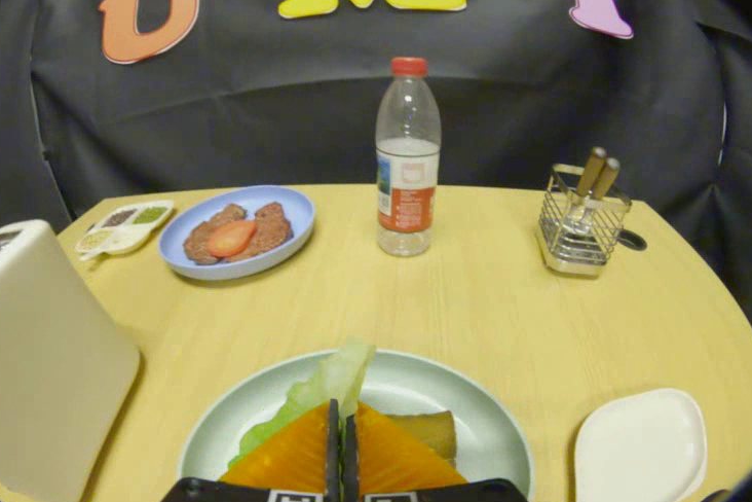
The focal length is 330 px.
Q1. Can you tell whether the bottle is broader than 9 centimeters?
A1. no

Q2. whats closer to the camera the blue plate at (257, 195) or the bottle
Tell me briefly.
A2. The bottle, I think.

